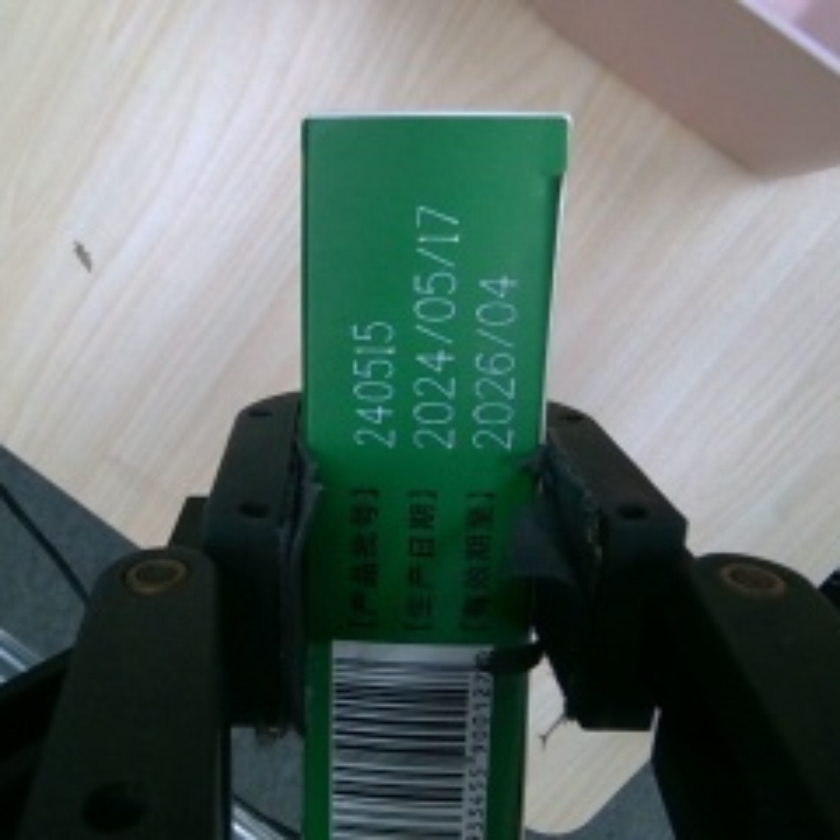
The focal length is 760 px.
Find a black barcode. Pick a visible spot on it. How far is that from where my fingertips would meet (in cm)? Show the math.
Where the fingertips would meet: pixel (407, 470), depth ≈ 11.4 cm
Black barcode: pixel (411, 691), depth ≈ 9.5 cm
Forward = object depth - fingertip depth = 9.5 - 11.4 = -1.9 cm
Right of the fingertips ≈ -0.1 cm
Down from the fingertips ≈ 2.6 cm
Total distance = sqrt(forward^2 + right^2 + down^2) = sqrt((-1.9)^2 + (-0.1)^2 + 2.6^2) = 3.2 cm
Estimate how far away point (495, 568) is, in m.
0.093
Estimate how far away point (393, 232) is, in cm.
8.7
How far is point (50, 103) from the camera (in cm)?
36.7
